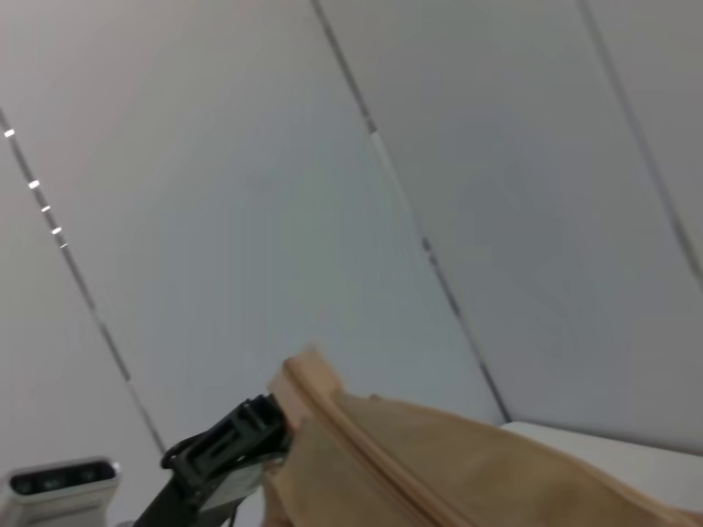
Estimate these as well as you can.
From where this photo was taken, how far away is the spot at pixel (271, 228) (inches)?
Estimated at 32.9 in.
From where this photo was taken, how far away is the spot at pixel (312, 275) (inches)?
Estimated at 33.5 in.
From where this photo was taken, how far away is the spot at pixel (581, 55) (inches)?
Estimated at 23.9 in.
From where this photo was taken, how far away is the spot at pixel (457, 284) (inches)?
Estimated at 35.5 in.
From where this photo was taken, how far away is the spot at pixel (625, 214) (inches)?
Estimated at 25.2 in.
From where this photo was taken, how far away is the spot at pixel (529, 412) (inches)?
Estimated at 34.8 in.
